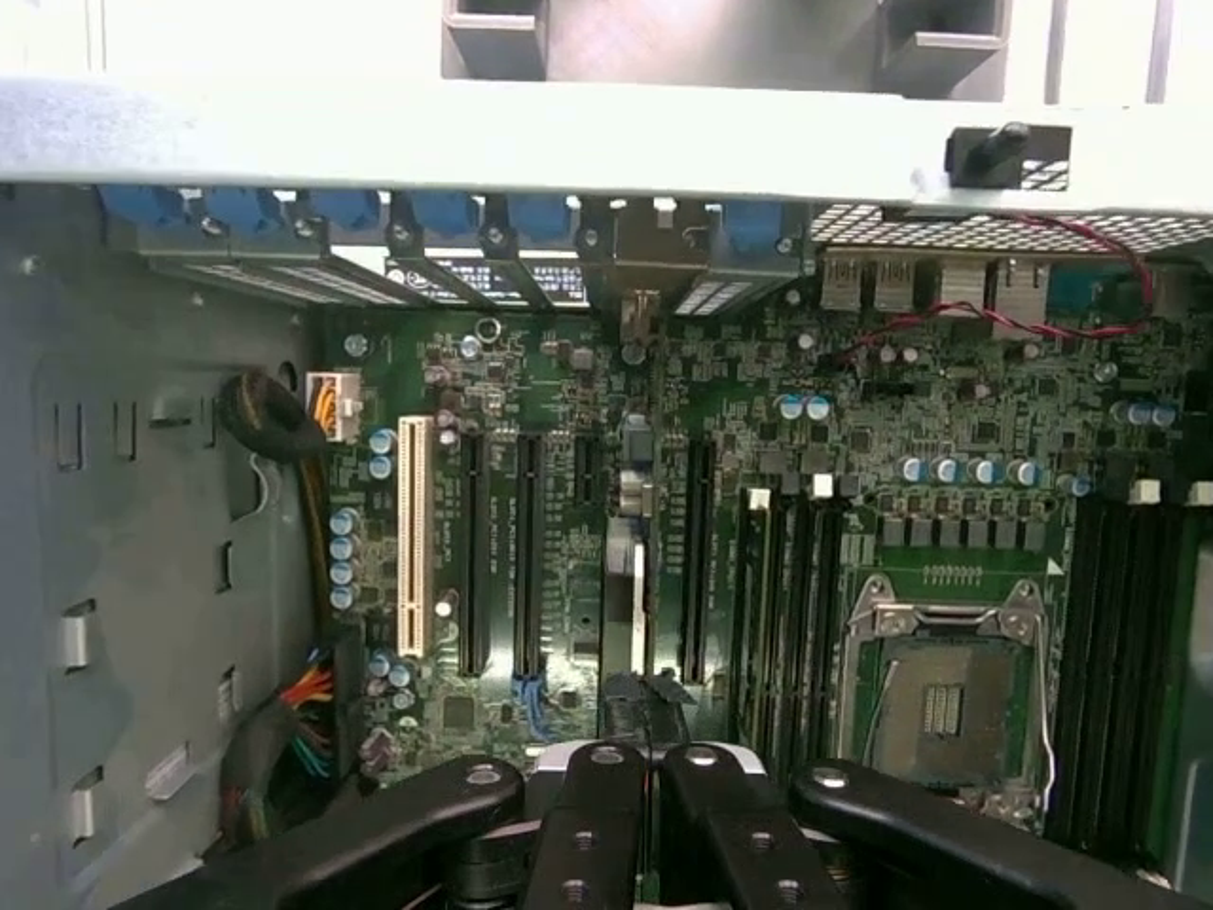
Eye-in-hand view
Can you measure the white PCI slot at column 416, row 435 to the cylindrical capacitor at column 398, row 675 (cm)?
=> Somewhere around 8.9cm.
